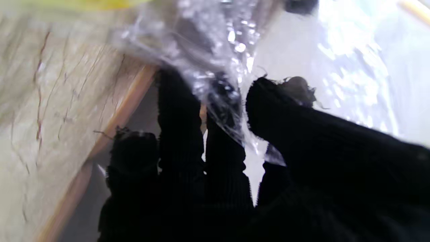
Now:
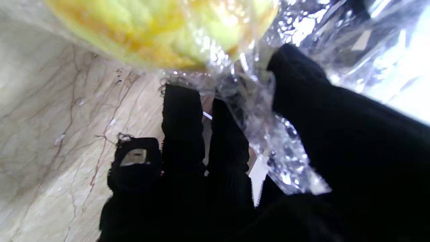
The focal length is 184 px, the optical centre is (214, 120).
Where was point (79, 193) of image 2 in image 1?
[26, 149]
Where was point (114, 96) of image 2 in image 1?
[33, 33]
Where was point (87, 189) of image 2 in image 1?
[35, 144]
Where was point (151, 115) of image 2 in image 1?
[94, 58]
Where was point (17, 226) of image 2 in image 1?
out of view
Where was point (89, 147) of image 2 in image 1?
[19, 99]
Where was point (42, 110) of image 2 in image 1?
out of view
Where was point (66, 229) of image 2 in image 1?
[23, 186]
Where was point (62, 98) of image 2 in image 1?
out of view
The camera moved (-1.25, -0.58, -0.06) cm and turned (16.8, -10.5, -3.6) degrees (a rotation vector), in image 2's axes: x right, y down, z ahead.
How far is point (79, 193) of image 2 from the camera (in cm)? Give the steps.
In image 1: (26, 149)
Lens distortion: small
Corrected for the turn = (26, 149) rotated by (-16.8, 10.5, 3.6) degrees = (71, 189)
Disparity in x = 71 - 79 = -8 px, too small to triangulate
Estimated depth ≈ 24.5 cm
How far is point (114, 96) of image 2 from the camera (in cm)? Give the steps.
In image 1: (33, 33)
Lens distortion: too large to triangulate
Estimated depth ≈ 19.5 cm
